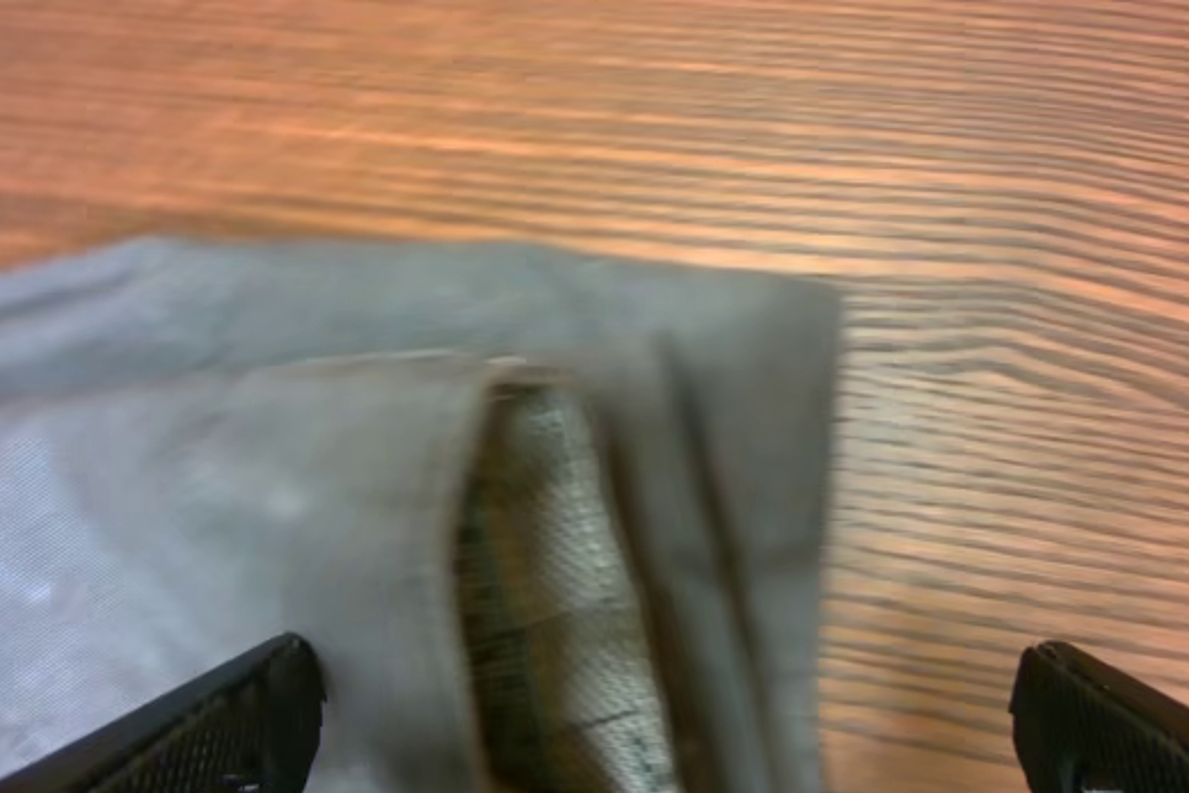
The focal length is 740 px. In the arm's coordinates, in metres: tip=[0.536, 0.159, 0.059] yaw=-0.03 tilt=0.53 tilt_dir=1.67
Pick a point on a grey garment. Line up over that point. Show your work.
Grey garment: at (696, 346)
Spot straight below the gripper: (687, 601)
Offset right in the picture ≈ 0.001 m
Offset up in the picture ≈ 0.055 m
Picture right, in the arm's axes = (cos(yaw), sin(yaw)) = (cos(-0.03), sin(-0.03)) = (1.000, -0.030)
Picture up, in the arm's axes = (-sin(yaw), cos(yaw)) = (0.030, 1.000)
Move = offset right × picture right + offset up × picture up = 0.001 × (1.000, -0.030) + 0.055 × (0.030, 1.000) = (0.003, 0.055) m
Goal = tip + move = (0.536, 0.159) + (0.003, 0.055) = (0.539, 0.214) m
Distance to move = √(0.003² + 0.055²) = 0.055 m
Lined up before moving (within 0.02 m)? 0.055 ≥ 0.02, so no
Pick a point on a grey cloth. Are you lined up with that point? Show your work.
Grey cloth: at (94, 339)
Spot straight below the gripper: (687, 601)
Offset right in the picture ≈ -0.144 m
Offset up in the picture ≈ 0.059 m
Picture right, in the arm's axes = (cos(yaw), sin(yaw)) = (cos(-0.03), sin(-0.03)) = (1.000, -0.030)
Picture up, in the arm's axes = (-sin(yaw), cos(yaw)) = (0.030, 1.000)
Move = offset right × picture right + offset up × picture up = -0.144 × (1.000, -0.030) + 0.059 × (0.030, 1.000) = (-0.142, 0.063) m
Goal = tip + move = (0.536, 0.159) + (-0.142, 0.063) = (0.394, 0.222) m
Distance to move = √((-0.142)² + 0.063²) = 0.155 m
Lined up (within 0.02 m)? 0.155 ≥ 0.02, so no
